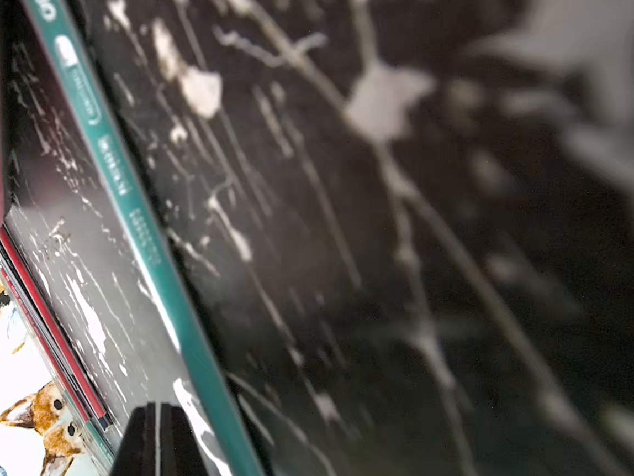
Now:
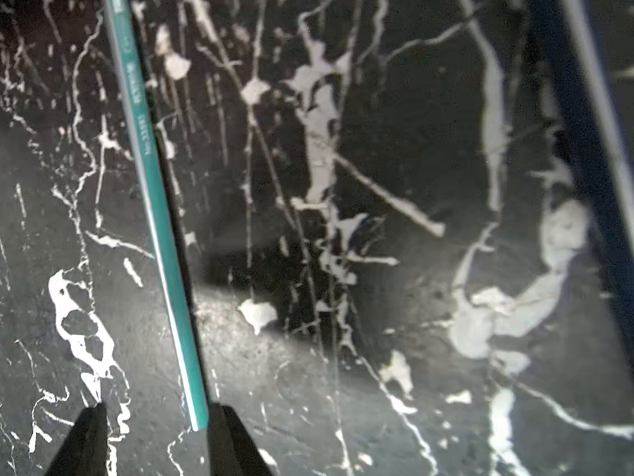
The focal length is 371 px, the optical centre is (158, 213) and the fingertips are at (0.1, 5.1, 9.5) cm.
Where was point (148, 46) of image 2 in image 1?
[151, 72]
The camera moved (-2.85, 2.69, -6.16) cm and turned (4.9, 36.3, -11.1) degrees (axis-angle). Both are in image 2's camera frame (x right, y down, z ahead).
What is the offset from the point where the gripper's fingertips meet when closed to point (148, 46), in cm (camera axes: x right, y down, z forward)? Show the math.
In image 1: (151, 72)
Lens distortion: small
Without the rotation = (151, 72) rotated by (-4.9, -36.3, 11.1) degrees = (-84, 57)
Disparity in x = -84 − 148 = -232 px
Pixels from centre = -84 − 158 = -242 px
Depth = (focal length × move right − pixels from centre × move ahead) ÷ disparity = (371 × (-2.85) − (-242) × (-6.16)) ÷ (-232) = (-1057.35 − 1490.72) ÷ (-232) = -2548.07 ÷ (-232) = 11.0 cm
Right of the camera ≈ -0.3 cm
Down from the camera ≈ -4.6 cm
From the fingertips = (right, down, depth) − fingertips = (-0.3, -4.6, 11.0) − (0.1, 5.1, 9.5) = (-0.4, -9.7, 1.5) cm
Between the fingers? no
